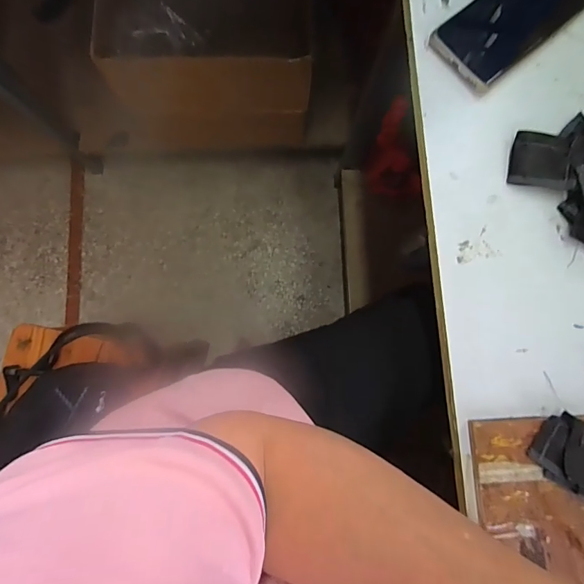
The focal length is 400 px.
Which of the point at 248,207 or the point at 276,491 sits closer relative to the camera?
the point at 276,491

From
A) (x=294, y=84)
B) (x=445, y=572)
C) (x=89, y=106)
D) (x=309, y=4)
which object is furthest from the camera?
(x=89, y=106)

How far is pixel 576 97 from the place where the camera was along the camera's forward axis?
36.1 cm

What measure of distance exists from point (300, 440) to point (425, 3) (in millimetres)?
406

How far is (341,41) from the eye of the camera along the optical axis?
838 mm

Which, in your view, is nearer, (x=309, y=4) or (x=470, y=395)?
(x=470, y=395)

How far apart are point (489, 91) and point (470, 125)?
0.039 meters

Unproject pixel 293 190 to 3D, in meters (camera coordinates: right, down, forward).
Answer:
(0.002, -0.293, 1.112)

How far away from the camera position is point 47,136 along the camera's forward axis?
0.992 m

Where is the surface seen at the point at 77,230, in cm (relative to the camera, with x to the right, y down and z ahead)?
(-61.7, -18.1, 111.5)

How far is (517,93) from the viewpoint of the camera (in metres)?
0.361

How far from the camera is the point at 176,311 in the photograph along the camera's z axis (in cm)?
111.2

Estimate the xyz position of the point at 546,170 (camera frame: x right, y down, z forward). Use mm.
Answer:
(222, -108, 344)

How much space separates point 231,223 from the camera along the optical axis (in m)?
1.109

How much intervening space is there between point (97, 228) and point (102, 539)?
3.735ft

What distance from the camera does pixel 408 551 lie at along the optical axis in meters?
0.189

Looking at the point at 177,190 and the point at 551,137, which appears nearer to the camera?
the point at 551,137

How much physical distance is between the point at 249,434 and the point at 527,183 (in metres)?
0.317

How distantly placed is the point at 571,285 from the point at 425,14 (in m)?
0.285

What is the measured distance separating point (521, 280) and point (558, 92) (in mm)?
185

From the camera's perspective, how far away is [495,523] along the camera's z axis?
32.6 cm

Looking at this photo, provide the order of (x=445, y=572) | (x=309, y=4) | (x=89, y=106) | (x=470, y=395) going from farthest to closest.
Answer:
1. (x=89, y=106)
2. (x=309, y=4)
3. (x=470, y=395)
4. (x=445, y=572)

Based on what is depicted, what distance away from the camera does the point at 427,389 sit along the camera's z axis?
0.421 m
